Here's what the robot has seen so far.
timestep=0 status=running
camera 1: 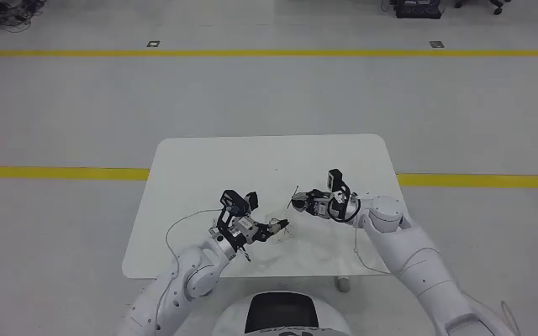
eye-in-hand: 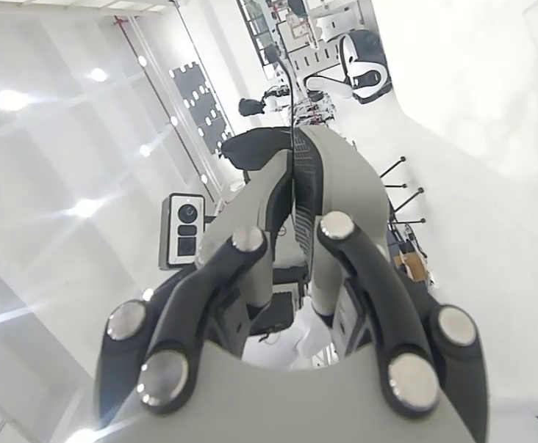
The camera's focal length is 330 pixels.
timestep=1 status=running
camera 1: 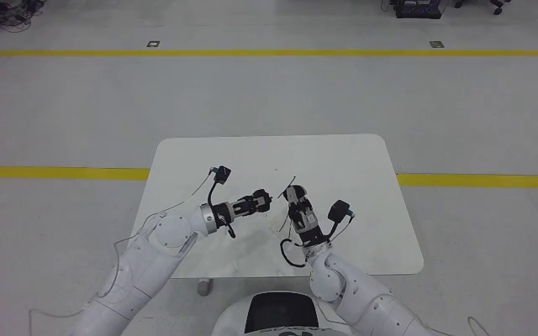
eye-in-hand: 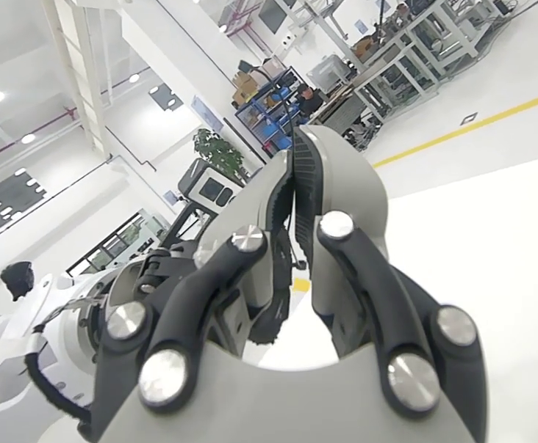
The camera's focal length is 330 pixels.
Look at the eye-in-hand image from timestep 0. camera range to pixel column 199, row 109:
7.08 m
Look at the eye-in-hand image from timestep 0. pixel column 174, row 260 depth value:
0.31 m
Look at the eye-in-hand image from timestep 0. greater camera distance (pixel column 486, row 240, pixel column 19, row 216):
pixel column 19, row 216
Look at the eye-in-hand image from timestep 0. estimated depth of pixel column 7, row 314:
4.60 m
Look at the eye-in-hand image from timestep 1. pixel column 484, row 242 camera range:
0.44 m
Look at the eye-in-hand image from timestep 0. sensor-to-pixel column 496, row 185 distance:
1.74 m
